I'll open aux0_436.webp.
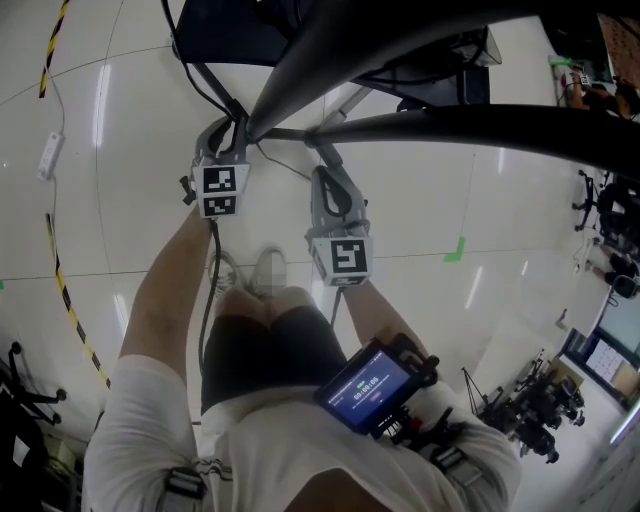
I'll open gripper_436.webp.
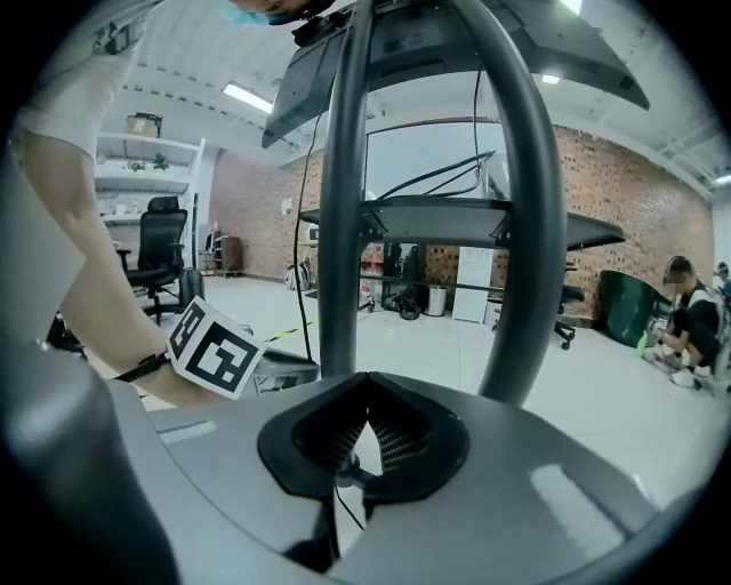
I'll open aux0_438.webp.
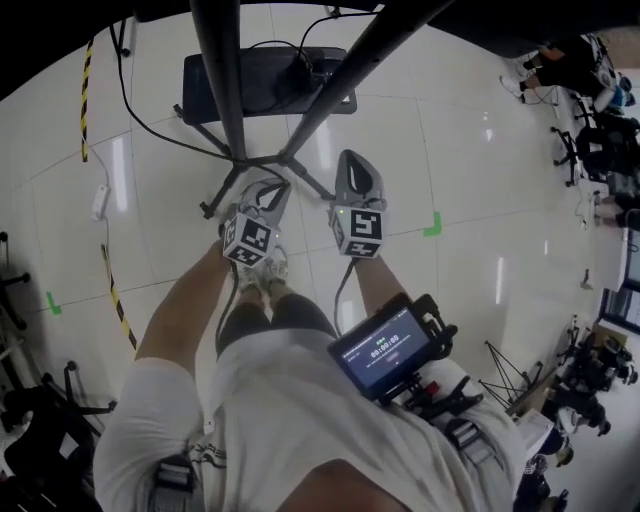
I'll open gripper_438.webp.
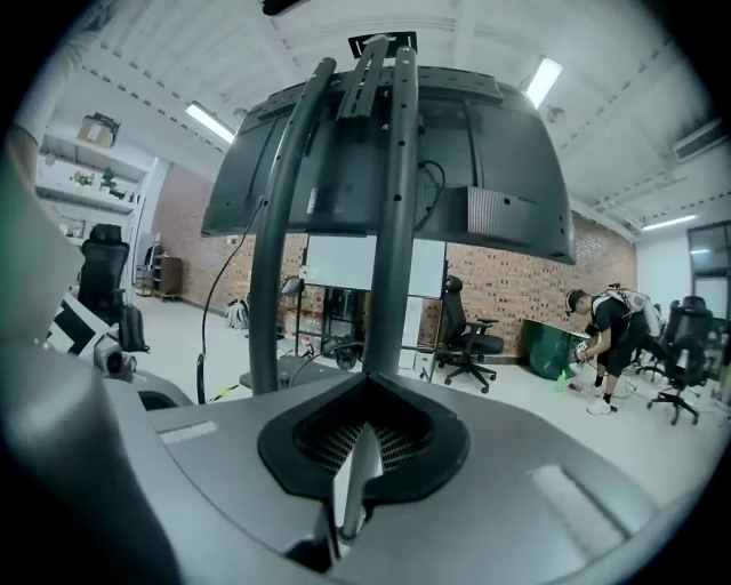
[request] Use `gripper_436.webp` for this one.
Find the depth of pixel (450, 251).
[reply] approximately 5.9 feet
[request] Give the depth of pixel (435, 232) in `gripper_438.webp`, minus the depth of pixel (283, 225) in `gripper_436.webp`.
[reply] -8.6 feet
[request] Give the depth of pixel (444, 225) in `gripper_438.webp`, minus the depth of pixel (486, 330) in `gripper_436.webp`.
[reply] -3.3 feet
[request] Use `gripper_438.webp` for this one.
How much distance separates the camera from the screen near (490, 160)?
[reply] approximately 0.9 feet
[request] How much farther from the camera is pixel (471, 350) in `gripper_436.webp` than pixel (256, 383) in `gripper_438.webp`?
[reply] 2.5 feet
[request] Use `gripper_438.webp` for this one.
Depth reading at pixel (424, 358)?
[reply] approximately 5.4 feet
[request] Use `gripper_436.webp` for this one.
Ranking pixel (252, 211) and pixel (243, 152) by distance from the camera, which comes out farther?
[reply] pixel (252, 211)
